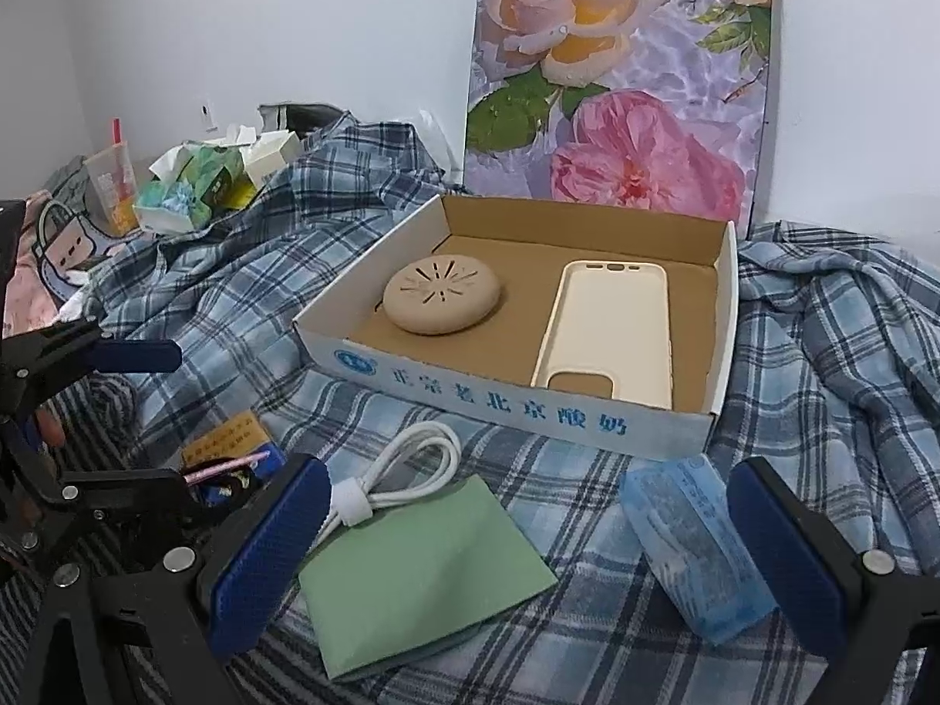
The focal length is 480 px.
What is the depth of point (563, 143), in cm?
41.8
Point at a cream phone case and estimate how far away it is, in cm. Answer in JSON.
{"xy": [610, 309], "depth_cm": 30.3}
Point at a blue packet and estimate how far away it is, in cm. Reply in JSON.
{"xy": [674, 504], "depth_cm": 15.9}
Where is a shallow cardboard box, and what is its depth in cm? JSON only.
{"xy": [421, 376], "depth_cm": 23.6}
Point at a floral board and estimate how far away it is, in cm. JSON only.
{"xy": [623, 48], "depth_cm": 35.6}
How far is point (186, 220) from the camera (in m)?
0.445
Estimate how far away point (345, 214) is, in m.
0.490
